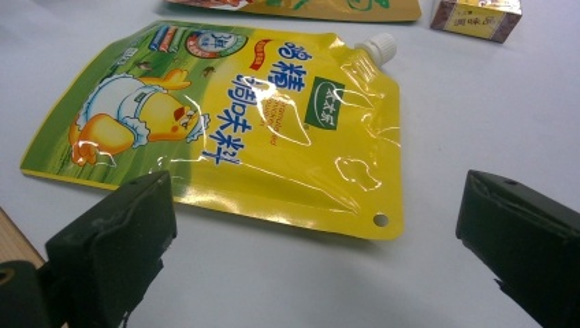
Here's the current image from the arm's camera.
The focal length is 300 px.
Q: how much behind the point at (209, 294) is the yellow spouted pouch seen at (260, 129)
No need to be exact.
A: roughly 30 mm
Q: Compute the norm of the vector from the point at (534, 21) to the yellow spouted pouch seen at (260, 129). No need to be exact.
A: roughly 272 mm
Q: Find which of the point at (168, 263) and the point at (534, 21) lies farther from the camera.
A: the point at (534, 21)
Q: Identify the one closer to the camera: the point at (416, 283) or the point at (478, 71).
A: the point at (416, 283)
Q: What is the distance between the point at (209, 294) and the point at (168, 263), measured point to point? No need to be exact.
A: roughly 25 mm
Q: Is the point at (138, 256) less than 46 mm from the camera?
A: no
